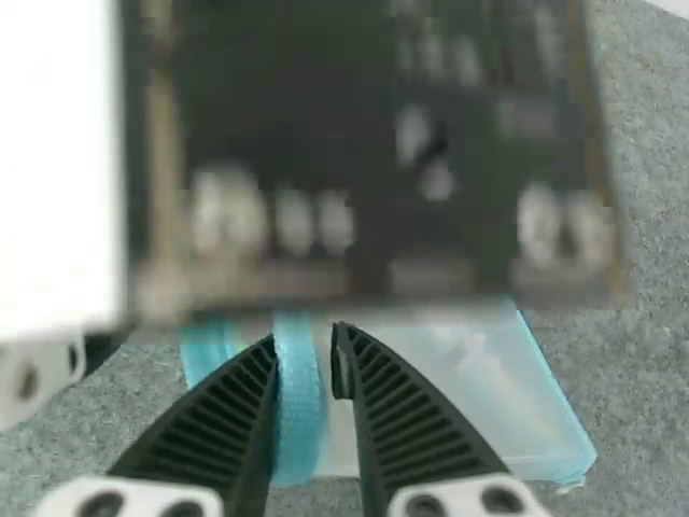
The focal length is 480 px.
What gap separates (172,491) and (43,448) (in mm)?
190

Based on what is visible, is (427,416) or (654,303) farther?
(654,303)

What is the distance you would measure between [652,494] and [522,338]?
0.427 ft

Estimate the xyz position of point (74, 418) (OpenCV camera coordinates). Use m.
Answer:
(-0.130, 0.074, 0.225)

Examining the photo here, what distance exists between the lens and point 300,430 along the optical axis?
11.6 centimetres

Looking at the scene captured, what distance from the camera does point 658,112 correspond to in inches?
14.88

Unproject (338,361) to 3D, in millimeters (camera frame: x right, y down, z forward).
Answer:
(-4, 26, 122)

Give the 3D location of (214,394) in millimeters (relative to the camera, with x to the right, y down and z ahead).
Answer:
(-29, 28, 101)

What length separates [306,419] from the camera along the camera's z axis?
0.116 m

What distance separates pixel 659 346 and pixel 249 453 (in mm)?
314

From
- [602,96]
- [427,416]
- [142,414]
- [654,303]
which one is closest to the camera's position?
[427,416]

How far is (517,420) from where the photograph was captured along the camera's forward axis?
0.249m

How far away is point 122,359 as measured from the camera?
23.7 cm

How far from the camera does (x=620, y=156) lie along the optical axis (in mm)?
356

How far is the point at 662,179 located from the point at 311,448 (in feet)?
1.160

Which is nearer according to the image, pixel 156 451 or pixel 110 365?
pixel 156 451

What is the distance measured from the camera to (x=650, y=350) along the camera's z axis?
0.313 m

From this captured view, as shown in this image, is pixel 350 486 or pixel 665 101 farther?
pixel 665 101

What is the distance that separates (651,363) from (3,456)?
35.8 centimetres

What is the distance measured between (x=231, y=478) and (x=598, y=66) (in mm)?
408

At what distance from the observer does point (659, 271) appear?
333 millimetres

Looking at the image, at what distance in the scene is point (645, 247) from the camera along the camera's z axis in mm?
337

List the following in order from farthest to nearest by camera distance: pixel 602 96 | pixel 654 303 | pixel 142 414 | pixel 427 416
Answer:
1. pixel 602 96
2. pixel 654 303
3. pixel 142 414
4. pixel 427 416
